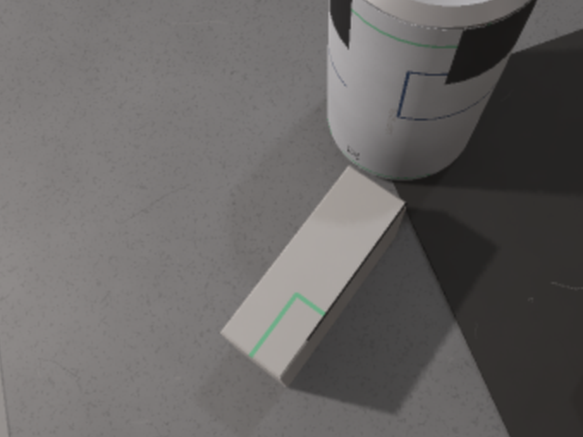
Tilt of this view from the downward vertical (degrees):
18
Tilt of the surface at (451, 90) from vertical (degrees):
0
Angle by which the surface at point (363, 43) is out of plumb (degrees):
0
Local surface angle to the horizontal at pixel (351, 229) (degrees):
0
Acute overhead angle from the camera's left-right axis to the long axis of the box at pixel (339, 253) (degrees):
53
